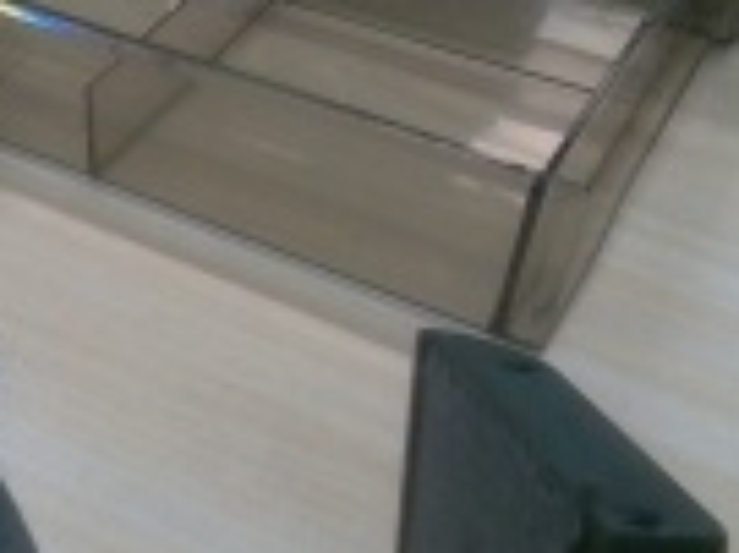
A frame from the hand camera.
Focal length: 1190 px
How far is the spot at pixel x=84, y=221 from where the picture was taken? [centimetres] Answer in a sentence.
The image puts the spot at pixel x=84, y=221 at a depth of 19.6 cm.

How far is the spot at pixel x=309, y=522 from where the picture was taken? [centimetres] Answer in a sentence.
The image puts the spot at pixel x=309, y=522 at a depth of 15.7 cm.

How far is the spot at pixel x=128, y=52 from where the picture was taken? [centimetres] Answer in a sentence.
The image puts the spot at pixel x=128, y=52 at a depth of 17.9 cm.

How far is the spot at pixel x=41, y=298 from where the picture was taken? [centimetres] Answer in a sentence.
The image puts the spot at pixel x=41, y=298 at a depth of 18.1 cm.

